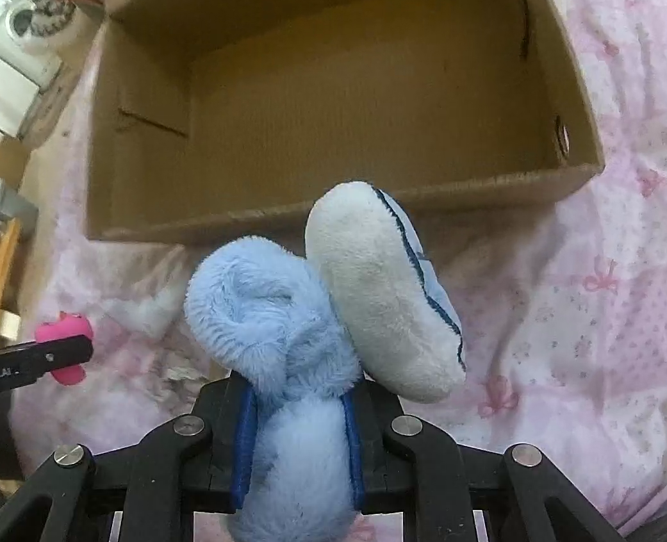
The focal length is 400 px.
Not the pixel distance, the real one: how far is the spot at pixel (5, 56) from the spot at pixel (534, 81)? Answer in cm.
303.4

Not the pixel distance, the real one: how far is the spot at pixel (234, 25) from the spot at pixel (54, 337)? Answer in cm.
27.3

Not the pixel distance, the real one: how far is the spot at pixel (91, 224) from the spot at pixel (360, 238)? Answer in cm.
21.2

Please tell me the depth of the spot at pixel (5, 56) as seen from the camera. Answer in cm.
165.5

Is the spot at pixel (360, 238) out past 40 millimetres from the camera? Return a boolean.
True

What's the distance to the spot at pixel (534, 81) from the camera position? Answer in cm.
18.8

